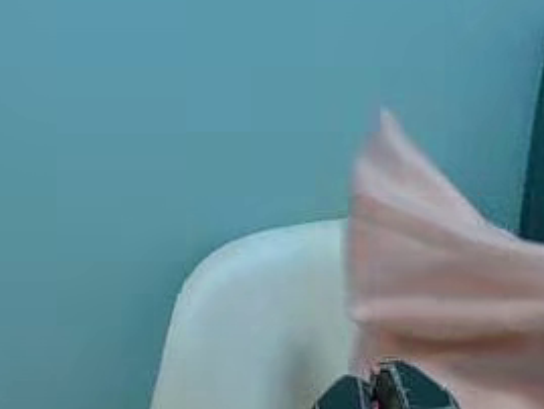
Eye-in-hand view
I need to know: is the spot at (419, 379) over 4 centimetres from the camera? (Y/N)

Y

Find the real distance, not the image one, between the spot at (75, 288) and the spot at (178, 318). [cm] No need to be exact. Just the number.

7

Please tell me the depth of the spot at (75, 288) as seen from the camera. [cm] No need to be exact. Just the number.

51

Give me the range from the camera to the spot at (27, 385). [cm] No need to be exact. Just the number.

52

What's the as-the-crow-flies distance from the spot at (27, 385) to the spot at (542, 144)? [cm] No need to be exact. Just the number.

38

